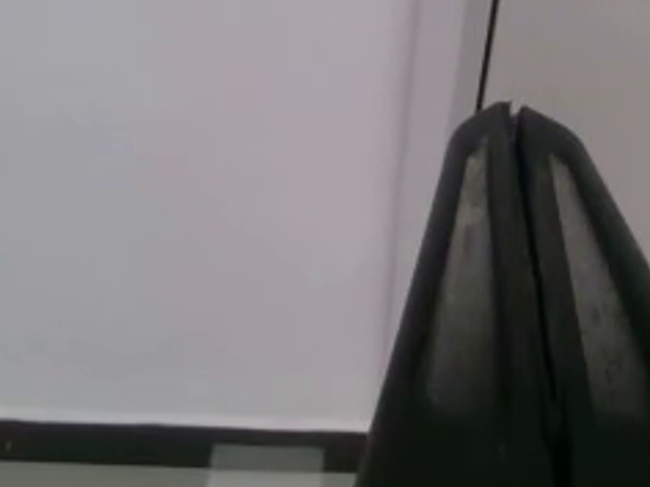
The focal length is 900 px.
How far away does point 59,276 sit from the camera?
750 mm

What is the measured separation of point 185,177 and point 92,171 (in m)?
0.067

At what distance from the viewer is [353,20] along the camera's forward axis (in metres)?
0.576

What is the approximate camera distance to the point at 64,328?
79.1 cm

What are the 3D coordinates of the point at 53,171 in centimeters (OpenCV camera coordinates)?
(-19.3, -5.3, 67.8)

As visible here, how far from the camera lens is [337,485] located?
2.949ft

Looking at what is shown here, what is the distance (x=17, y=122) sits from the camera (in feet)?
2.141

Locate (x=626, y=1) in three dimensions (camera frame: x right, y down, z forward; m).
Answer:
(0.099, -0.080, 0.283)

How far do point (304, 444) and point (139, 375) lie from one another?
0.556ft

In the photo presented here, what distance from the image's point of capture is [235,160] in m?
0.660

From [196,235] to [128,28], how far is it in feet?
0.583

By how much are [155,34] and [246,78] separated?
64 mm

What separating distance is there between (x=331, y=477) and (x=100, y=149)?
415 millimetres

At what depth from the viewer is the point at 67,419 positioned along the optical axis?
874 millimetres

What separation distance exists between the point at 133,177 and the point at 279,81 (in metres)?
0.139

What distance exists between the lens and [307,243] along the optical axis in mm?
709

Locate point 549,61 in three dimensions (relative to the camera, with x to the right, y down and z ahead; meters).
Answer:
(0.077, -0.062, 0.299)

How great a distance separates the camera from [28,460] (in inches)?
35.40
